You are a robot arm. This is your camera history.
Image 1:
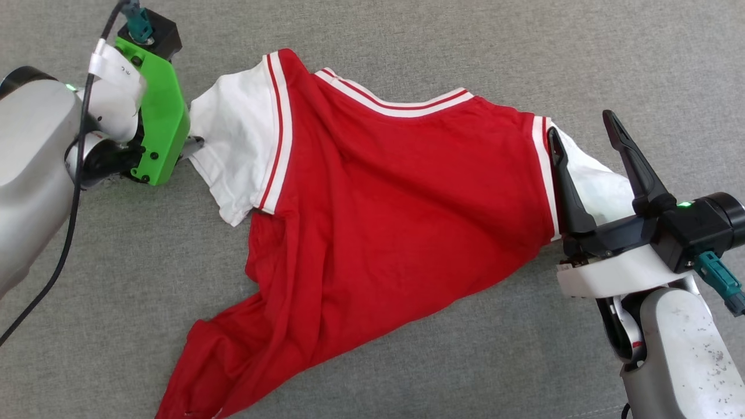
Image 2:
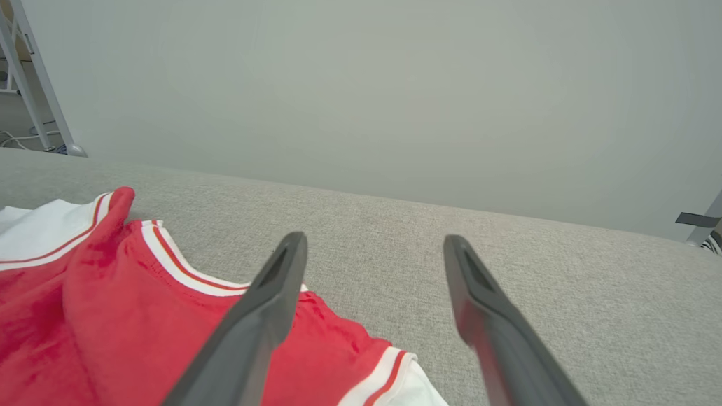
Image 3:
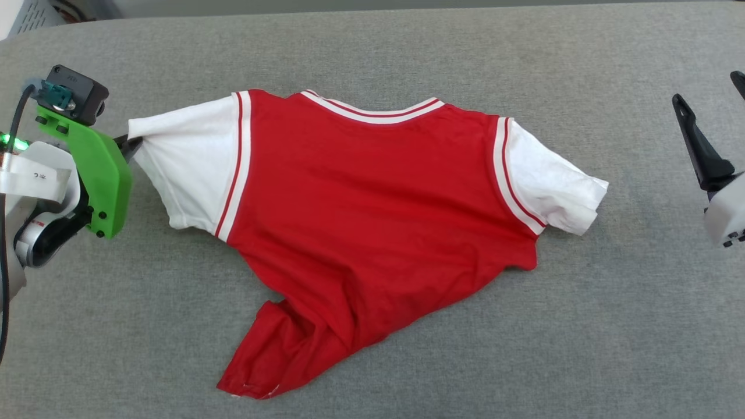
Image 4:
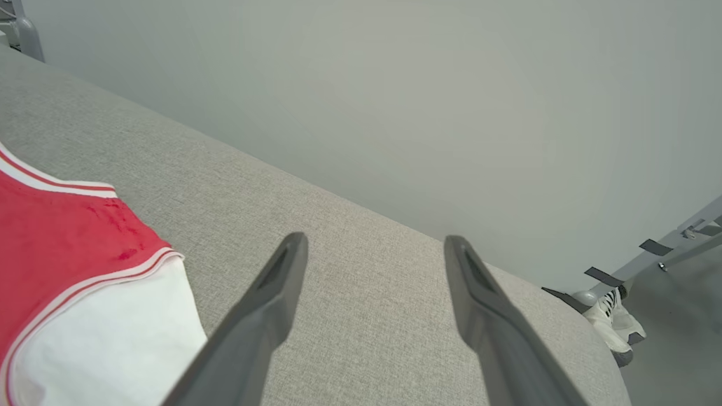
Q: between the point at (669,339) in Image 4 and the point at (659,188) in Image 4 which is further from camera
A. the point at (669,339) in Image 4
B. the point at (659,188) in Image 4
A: A
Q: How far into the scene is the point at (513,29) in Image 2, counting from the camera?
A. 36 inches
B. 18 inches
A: B
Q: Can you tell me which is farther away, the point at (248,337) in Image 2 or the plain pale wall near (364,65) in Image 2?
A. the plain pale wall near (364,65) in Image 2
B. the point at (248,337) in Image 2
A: A
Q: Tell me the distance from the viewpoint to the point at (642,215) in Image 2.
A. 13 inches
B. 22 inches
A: B
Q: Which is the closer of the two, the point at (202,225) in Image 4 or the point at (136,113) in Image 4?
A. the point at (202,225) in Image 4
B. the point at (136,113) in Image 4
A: A
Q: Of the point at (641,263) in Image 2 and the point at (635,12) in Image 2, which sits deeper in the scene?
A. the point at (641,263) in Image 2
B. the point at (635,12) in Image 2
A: B
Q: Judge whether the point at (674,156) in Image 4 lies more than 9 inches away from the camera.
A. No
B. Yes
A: B
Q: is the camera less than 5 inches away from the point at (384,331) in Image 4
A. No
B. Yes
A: A
